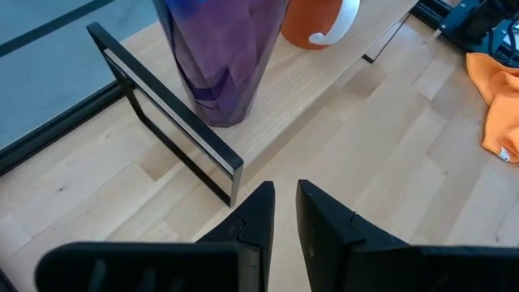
To grab the handle @ (336, 32) from the side while staying clear of the purple tumbler @ (222, 32), approach from its left or right side, camera's view?
Answer: right
Which of the handle @ (336, 32) or the purple tumbler @ (222, 32) could a straight wire from the camera reach only using the longer length?
Answer: the handle
Is the claim 'the purple tumbler @ (222, 32) is nearer the camera than the handle @ (336, 32)' true?
Answer: yes
If the purple tumbler @ (222, 32) and the handle @ (336, 32) were packed into a tray keeping their left-to-right order from the photo, which end would the handle @ (336, 32) go in, right or left?
Answer: right
